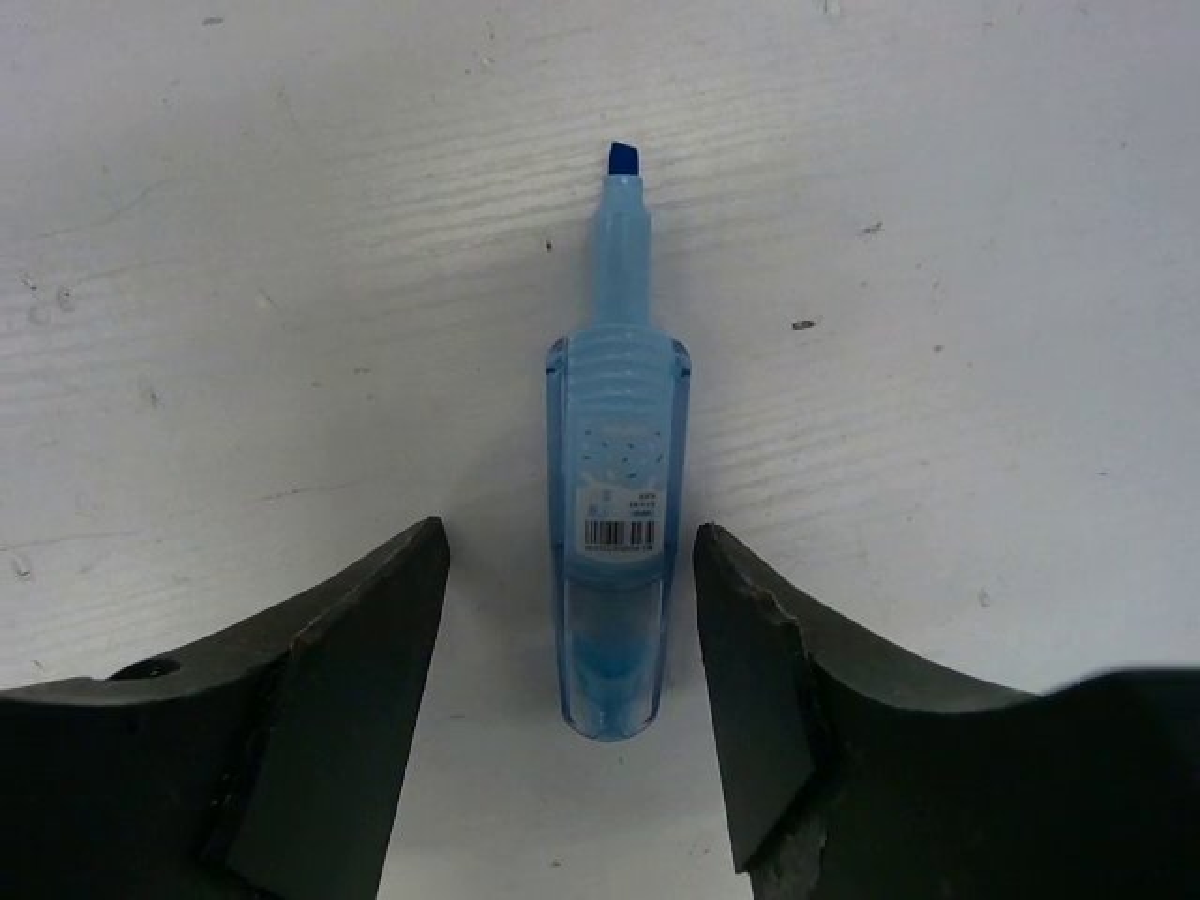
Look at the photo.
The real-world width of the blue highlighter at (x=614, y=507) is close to 2.6 cm.
